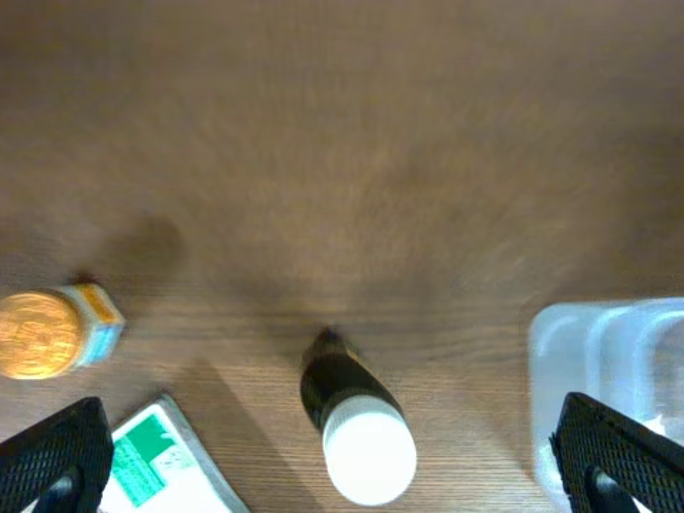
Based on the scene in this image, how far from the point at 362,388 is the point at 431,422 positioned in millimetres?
112

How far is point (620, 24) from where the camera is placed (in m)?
0.28

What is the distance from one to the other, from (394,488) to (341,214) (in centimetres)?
15.4

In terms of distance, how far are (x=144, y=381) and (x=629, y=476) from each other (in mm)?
241

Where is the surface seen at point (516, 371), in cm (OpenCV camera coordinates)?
(10.2, 6.7, 27.1)

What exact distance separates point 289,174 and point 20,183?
5.87 inches

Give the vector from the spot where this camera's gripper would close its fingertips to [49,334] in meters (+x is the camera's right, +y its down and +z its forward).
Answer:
(-0.128, 0.000, 0.107)

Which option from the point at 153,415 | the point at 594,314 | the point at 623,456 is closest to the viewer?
the point at 623,456

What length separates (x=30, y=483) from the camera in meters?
0.07

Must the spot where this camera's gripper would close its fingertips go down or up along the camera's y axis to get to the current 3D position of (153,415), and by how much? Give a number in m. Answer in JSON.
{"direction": "down", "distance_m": 0.045}

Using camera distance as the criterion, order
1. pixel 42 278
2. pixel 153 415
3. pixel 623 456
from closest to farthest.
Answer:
pixel 623 456 → pixel 153 415 → pixel 42 278

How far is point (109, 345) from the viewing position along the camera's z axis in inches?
9.56

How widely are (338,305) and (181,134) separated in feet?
0.43

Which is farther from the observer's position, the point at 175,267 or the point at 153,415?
the point at 175,267

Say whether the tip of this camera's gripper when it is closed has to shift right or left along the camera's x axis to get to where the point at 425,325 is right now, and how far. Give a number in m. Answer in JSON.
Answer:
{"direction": "right", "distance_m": 0.050}

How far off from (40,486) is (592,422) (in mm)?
95

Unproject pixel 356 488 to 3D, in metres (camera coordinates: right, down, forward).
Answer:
(0.005, 0.075, 0.149)

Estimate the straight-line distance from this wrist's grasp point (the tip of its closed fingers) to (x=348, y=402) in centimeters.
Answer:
7.1

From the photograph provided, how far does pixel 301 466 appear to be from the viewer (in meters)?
0.26

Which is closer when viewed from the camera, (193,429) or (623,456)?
(623,456)

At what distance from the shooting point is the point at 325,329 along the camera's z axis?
263mm

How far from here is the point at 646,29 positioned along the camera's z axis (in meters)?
0.28

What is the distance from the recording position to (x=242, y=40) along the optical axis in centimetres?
26.6

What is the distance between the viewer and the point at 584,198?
278 millimetres

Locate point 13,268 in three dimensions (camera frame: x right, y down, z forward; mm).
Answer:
(-181, 7, 251)

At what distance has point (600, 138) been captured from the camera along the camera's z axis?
280mm
